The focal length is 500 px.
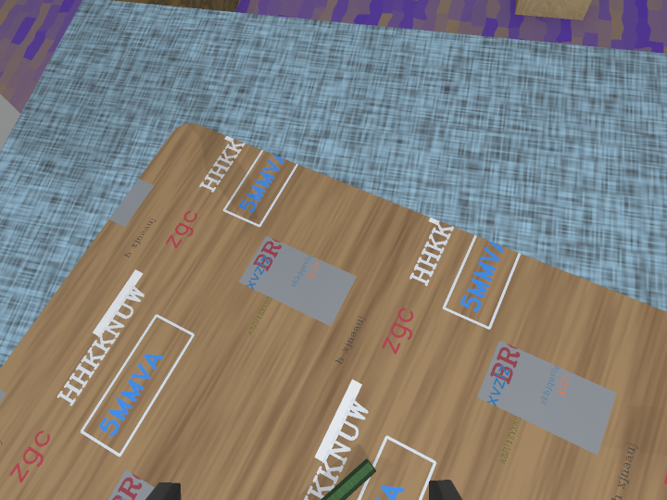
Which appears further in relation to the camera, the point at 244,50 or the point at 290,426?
the point at 244,50

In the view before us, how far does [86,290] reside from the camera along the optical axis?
311 mm

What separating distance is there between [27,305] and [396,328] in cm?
22.8

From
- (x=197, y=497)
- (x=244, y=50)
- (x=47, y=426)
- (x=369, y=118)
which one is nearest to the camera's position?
(x=197, y=497)

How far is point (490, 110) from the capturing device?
0.339 m

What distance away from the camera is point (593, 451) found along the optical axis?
9.97 inches

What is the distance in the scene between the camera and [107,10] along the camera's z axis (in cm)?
40.8

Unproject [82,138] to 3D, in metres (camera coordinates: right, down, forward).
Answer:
(-0.180, -0.080, 0.359)

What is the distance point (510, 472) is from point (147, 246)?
9.71 inches

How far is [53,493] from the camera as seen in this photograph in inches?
10.51

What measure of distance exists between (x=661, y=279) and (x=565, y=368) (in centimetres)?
7.9

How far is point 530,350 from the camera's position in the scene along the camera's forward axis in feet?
0.902

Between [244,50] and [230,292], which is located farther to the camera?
[244,50]

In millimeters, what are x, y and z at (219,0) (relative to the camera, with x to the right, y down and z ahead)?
(-324, -707, 1419)

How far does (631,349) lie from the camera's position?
27.1 cm

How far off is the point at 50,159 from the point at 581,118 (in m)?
0.365

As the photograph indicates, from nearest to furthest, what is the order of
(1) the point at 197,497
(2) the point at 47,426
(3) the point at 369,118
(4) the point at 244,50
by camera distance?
(1) the point at 197,497
(2) the point at 47,426
(3) the point at 369,118
(4) the point at 244,50

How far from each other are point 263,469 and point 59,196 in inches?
8.94

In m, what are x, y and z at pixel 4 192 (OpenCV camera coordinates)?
(-0.228, -0.040, 0.346)

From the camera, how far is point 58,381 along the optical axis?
29.0cm

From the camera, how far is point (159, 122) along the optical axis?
35.9 centimetres

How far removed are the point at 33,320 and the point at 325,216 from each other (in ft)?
0.625

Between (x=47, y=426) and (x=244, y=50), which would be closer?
(x=47, y=426)
